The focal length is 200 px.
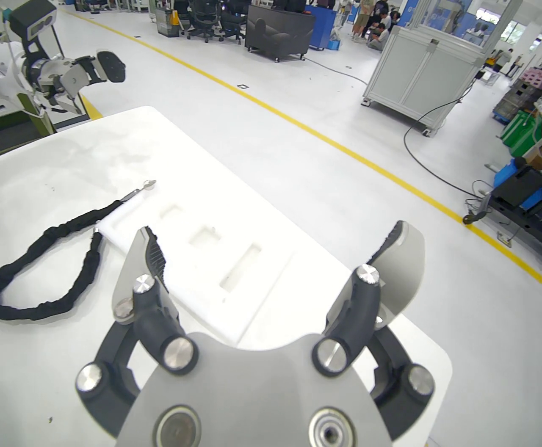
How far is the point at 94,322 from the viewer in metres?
0.292

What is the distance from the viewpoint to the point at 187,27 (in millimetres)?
3612

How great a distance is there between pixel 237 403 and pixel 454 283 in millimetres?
1547

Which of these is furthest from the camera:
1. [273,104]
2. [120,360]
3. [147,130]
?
[273,104]

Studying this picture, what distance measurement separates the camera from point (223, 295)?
11.86 inches

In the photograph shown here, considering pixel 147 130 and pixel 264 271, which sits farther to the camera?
pixel 147 130

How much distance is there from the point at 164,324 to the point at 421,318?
1275mm

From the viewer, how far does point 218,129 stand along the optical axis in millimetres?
1716

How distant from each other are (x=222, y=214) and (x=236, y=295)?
0.520ft

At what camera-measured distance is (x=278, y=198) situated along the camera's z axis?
1.301 metres

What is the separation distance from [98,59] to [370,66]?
4.983 m

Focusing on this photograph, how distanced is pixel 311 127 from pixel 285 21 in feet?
6.852

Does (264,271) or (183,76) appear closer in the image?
(264,271)

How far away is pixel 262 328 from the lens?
0.308 m

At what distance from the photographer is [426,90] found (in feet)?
6.494

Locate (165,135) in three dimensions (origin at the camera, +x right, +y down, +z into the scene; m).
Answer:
(-0.272, -0.230, 0.571)

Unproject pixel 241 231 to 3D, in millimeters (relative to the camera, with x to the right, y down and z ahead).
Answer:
(-37, 29, 374)

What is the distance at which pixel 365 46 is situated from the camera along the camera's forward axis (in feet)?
16.785

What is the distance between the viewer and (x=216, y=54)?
297.1 cm

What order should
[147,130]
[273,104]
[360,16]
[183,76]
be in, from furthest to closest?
1. [360,16]
2. [183,76]
3. [273,104]
4. [147,130]

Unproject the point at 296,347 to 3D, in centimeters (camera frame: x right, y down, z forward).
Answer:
(1.1, 4.0, 6.0)

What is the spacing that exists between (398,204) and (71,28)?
5.929 metres
